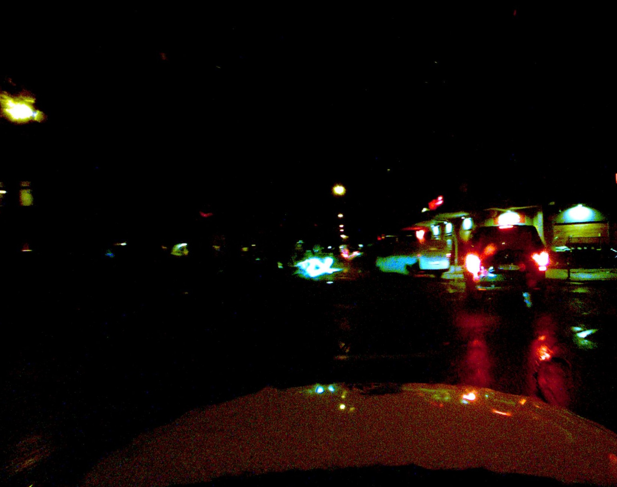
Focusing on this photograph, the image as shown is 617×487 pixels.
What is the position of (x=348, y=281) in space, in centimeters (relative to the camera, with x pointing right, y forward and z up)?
(174, 1500, -152)

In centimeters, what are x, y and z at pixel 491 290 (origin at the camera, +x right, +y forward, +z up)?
(444, 827, -113)

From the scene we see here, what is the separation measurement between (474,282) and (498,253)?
2.93 feet

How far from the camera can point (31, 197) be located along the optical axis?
33971mm

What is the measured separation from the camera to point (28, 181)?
2991 cm

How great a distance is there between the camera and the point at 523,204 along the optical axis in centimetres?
1921

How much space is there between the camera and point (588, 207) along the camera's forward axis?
17.3 metres

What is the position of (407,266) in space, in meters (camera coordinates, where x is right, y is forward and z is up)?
(4.84, 17.00, -1.09)

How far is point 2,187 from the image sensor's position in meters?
30.0

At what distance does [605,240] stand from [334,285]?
49.1 feet

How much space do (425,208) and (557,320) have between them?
23.2 m

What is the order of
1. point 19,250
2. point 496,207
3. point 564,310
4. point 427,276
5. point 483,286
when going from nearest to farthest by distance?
point 564,310
point 483,286
point 427,276
point 496,207
point 19,250

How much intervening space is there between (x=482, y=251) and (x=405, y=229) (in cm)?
3127

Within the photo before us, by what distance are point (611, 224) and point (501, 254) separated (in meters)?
14.1

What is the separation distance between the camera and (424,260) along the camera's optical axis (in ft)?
53.4

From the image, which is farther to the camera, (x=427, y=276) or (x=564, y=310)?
(x=427, y=276)

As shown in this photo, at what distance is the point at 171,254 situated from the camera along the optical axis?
31.4m

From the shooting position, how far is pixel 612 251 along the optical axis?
16.8 meters

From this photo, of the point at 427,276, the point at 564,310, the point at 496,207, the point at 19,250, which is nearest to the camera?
the point at 564,310

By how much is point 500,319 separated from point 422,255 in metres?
8.32

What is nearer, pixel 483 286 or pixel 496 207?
pixel 483 286

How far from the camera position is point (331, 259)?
38.0m
